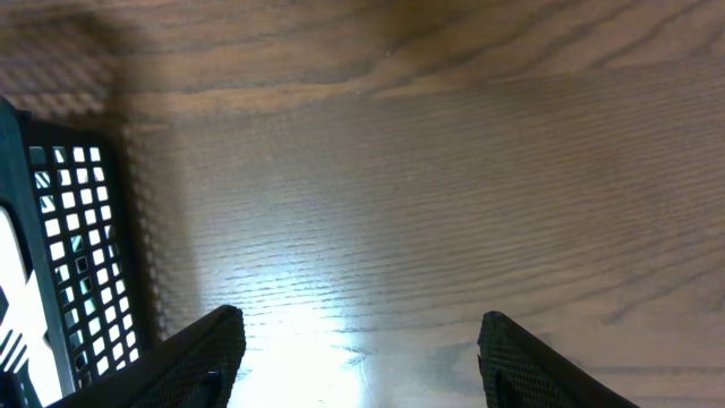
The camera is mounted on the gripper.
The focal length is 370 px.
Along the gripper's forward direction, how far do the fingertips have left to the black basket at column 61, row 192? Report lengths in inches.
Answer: 4.1 in ahead.
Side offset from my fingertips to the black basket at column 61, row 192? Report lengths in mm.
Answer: I'd say 158 mm left.
